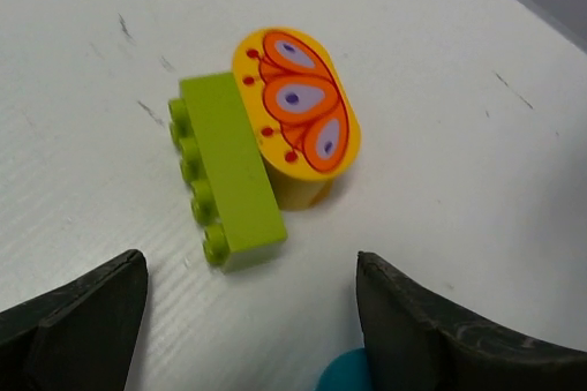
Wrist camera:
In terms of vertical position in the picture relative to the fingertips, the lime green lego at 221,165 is further up.
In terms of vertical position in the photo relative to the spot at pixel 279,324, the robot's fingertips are further up.
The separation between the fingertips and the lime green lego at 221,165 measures 3.3 cm.
